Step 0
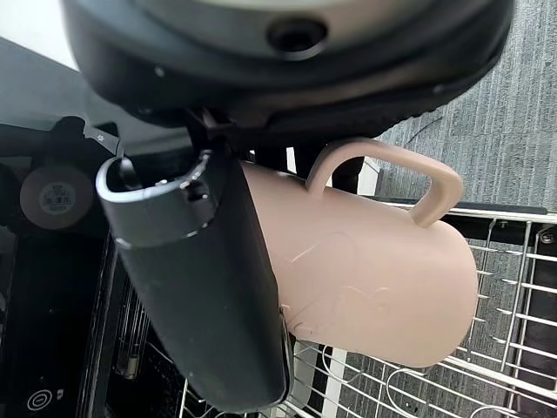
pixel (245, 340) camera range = 6.6 cm
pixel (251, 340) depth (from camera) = 6.6 cm
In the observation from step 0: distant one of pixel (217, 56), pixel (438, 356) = pixel (438, 356)
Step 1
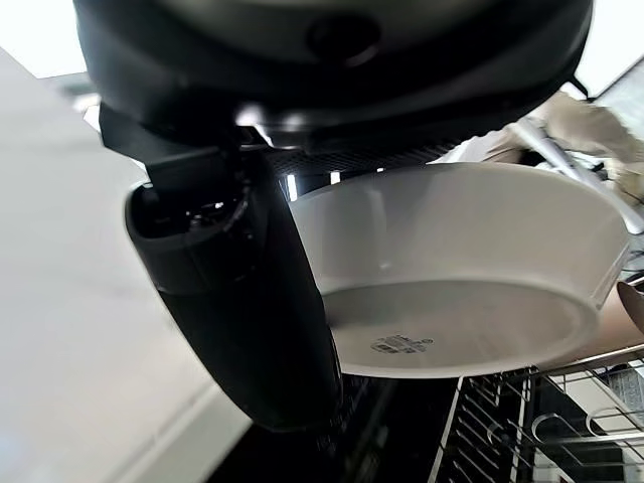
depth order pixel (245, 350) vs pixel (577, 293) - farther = pixel (577, 293)
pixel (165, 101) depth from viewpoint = 4.7 cm
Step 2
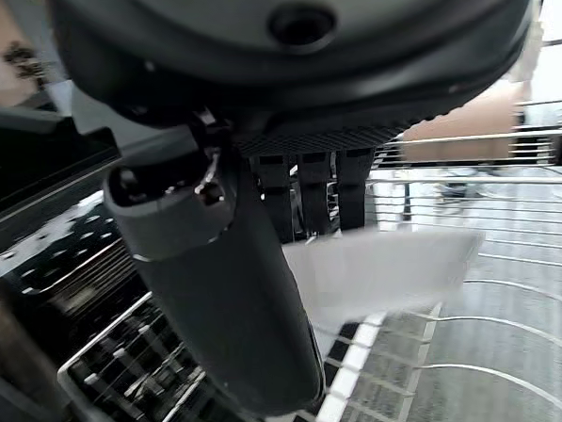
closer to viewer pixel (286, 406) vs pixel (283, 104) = pixel (283, 104)
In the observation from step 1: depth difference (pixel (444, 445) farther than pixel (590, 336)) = 23.3 cm
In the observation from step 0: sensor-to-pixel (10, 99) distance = 14.4 cm
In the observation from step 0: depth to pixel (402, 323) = 10.6 cm
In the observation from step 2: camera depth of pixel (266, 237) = 6.7 cm
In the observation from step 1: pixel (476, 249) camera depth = 9.0 cm
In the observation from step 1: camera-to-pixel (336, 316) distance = 11.1 cm
